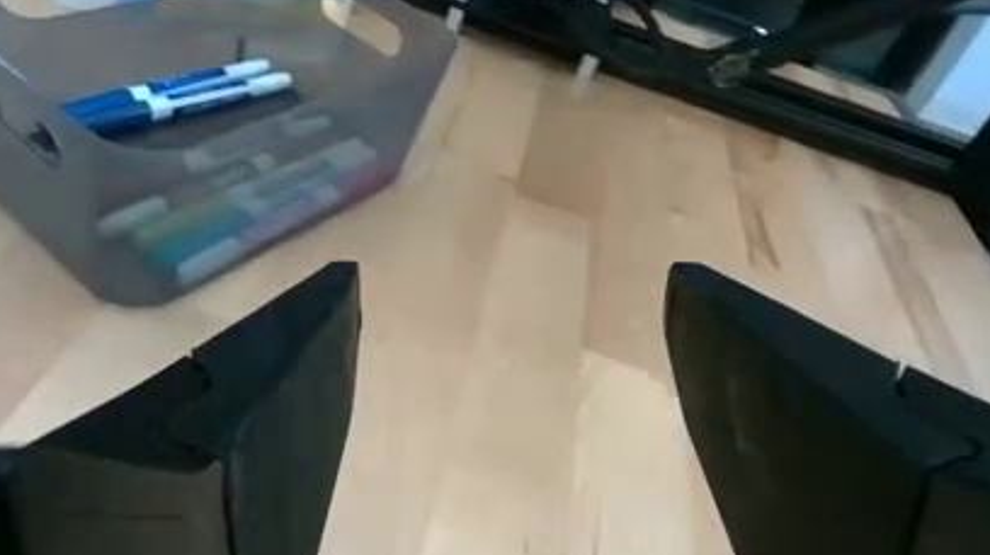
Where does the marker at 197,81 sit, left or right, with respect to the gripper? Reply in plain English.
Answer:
The marker at 197,81 lies to the gripper's left.
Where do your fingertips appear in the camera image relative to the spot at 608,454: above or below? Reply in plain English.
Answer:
In the camera image, the fingertips are above the spot at 608,454.
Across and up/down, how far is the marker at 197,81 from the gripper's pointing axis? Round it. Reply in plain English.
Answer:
To center the marker at 197,81 on the tool axis, the gripper moves 0.13 m to the left and 0.05 m down.
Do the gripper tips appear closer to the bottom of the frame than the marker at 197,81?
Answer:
Yes.
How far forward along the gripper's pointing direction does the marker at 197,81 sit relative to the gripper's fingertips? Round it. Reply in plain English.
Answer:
Measured along the approach axis, the fingertips are short of the marker at 197,81 by 0.31 m.
